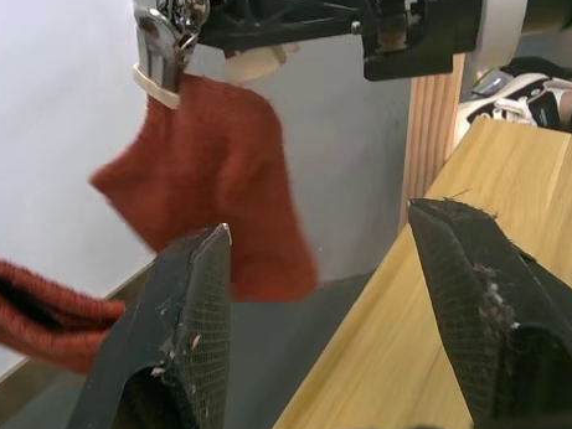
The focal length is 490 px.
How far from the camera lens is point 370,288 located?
1.162 feet

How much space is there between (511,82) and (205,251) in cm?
90.0

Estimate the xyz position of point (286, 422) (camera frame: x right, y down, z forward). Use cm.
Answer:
(0.1, 11.5, 28.0)

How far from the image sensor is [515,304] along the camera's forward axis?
67 mm

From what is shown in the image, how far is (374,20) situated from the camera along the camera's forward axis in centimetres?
14.9

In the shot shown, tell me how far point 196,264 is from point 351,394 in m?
0.240

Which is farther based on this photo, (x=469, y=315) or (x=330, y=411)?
(x=330, y=411)

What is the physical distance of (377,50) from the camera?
157 millimetres

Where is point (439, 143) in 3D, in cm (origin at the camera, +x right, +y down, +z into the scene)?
(14.4, -6.7, 46.0)

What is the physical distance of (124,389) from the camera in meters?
0.064

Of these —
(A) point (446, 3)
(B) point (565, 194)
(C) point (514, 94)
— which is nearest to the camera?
(A) point (446, 3)

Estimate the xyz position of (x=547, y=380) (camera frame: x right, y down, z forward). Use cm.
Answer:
(3.4, 2.2, 6.6)

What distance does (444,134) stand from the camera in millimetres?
453

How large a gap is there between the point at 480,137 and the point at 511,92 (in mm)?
436

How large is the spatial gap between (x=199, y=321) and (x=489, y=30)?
12.6cm

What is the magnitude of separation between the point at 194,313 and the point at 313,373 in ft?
0.816

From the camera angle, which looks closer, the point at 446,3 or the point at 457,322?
the point at 457,322

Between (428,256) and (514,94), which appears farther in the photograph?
(514,94)

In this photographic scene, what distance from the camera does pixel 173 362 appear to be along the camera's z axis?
0.212ft

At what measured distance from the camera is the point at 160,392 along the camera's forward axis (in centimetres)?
6.6

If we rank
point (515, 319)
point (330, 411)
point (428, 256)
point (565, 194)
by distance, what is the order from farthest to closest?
1. point (565, 194)
2. point (330, 411)
3. point (428, 256)
4. point (515, 319)

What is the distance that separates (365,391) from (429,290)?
21.8 cm

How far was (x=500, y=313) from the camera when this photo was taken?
0.066 m
